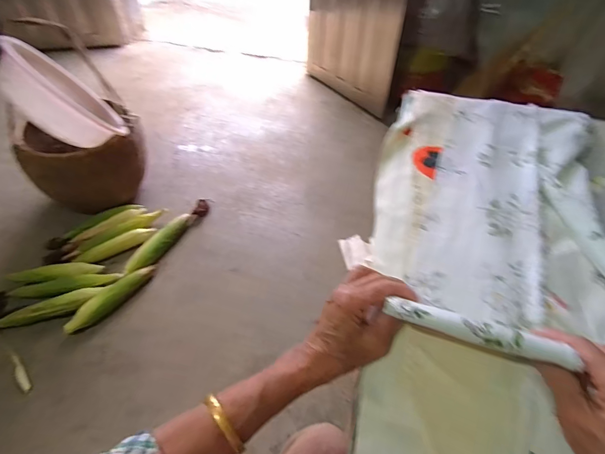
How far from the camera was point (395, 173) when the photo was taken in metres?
0.543

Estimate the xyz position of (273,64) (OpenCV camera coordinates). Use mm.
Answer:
(-183, -1034, 2303)

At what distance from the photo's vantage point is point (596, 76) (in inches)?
57.81

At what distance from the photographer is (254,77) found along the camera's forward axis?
230.2 centimetres

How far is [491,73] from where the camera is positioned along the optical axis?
1.651 meters

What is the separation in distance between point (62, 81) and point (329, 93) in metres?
1.350

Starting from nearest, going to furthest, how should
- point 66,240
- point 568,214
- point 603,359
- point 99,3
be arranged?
point 603,359 < point 568,214 < point 66,240 < point 99,3

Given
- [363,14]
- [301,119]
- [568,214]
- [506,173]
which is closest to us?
[568,214]

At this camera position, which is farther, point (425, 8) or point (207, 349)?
point (425, 8)

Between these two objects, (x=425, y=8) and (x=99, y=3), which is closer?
(x=425, y=8)

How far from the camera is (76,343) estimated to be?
3.323 ft

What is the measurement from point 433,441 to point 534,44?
2069 millimetres

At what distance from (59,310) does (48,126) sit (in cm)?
51.4

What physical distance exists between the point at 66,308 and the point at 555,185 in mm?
1202

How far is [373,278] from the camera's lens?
35.5 cm

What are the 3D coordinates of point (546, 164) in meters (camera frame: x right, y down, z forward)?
(0.347, -0.089, 0.516)

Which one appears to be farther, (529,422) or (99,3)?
(99,3)

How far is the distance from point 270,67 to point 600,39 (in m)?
1.663

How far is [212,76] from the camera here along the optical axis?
2209 millimetres

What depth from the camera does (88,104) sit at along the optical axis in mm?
1100

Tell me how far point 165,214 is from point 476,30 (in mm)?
1738

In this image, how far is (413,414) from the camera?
0.990ft

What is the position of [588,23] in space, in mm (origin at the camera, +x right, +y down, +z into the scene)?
(1263, -898, 1599)
